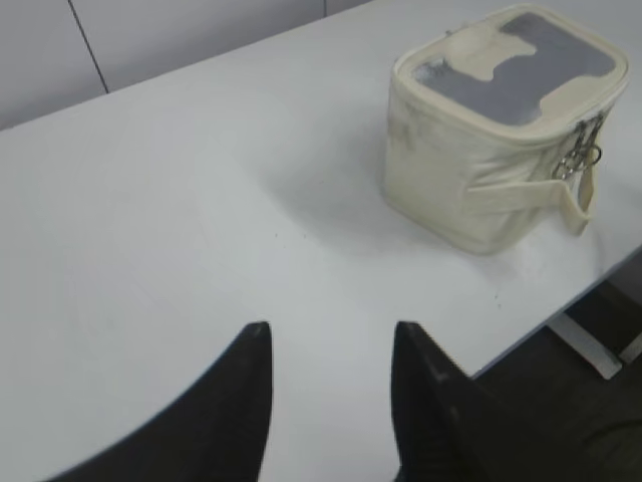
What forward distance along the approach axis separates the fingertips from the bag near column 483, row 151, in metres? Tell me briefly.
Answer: Around 0.262m to go.
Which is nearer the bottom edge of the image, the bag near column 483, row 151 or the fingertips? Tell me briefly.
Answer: The fingertips are nearer the bottom of the image than the bag near column 483, row 151.
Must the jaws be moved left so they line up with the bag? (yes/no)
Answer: No.
